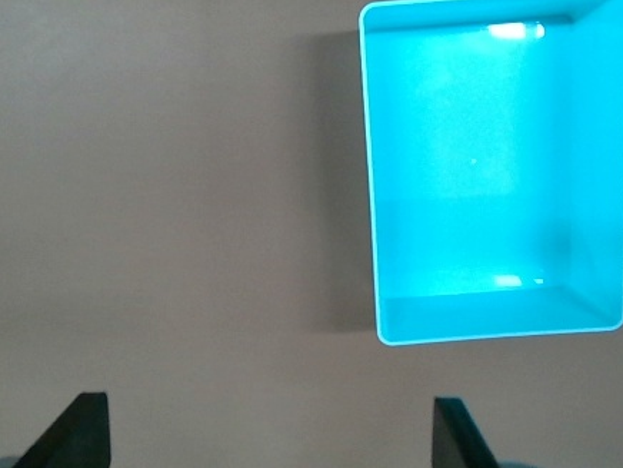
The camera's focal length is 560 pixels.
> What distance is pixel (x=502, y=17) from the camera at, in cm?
54.4
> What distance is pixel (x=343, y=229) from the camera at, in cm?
61.7
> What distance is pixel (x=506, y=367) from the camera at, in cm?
64.9
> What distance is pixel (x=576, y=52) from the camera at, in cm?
55.2
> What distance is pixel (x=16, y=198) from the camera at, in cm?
61.9
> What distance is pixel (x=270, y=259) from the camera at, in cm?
62.7
